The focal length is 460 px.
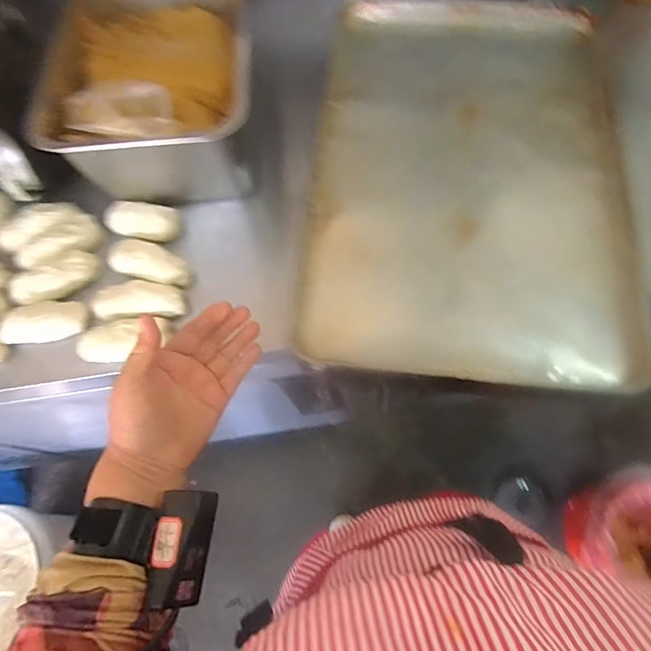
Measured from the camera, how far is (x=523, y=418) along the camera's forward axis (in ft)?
4.132

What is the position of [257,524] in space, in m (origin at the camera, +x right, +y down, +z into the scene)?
(-0.181, 0.540, 1.280)

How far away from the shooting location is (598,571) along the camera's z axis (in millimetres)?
964

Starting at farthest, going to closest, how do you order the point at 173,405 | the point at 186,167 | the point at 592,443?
the point at 592,443 > the point at 186,167 > the point at 173,405

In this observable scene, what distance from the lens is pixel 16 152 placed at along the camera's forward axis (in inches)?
25.54

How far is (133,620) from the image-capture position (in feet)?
0.989

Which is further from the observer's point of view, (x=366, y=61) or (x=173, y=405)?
(x=366, y=61)

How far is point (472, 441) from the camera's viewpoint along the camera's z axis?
1270 millimetres

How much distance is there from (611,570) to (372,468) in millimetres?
606

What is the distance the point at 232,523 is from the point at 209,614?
0.208 metres

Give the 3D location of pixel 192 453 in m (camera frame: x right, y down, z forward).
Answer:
(-0.105, 0.101, 0.376)

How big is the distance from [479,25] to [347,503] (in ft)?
3.750

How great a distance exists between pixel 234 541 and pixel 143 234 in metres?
0.925

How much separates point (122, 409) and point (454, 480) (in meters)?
1.116

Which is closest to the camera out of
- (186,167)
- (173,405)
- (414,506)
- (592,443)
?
(173,405)

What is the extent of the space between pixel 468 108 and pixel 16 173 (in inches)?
25.47

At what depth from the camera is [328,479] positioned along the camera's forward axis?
51.00 inches

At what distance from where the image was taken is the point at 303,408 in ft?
3.331

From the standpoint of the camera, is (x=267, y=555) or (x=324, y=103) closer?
(x=324, y=103)

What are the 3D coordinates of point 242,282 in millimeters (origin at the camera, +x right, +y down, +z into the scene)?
(-129, -68, 729)

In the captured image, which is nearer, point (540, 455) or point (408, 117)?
point (408, 117)

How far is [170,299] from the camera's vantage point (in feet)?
2.022

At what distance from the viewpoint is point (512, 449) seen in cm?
124.6
